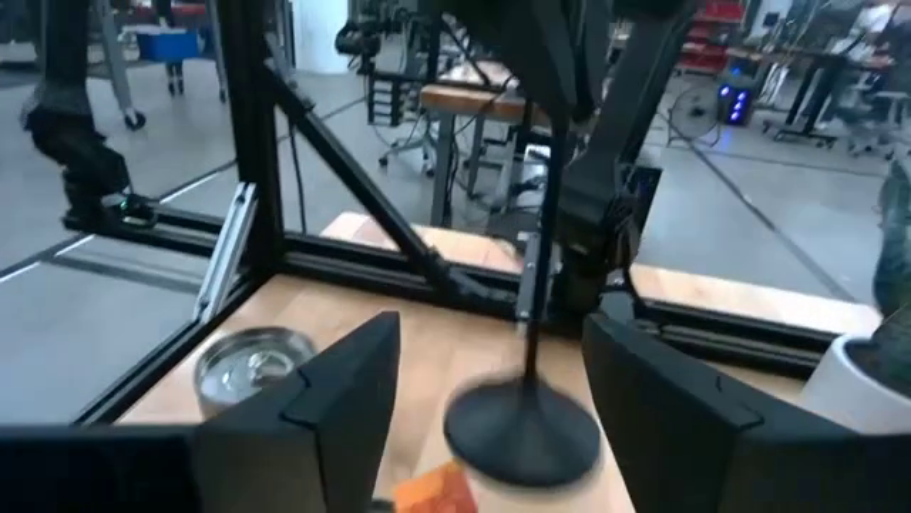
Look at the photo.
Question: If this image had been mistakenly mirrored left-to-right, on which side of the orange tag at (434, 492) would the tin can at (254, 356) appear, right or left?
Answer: Right

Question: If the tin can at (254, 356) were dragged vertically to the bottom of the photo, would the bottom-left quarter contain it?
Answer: Yes

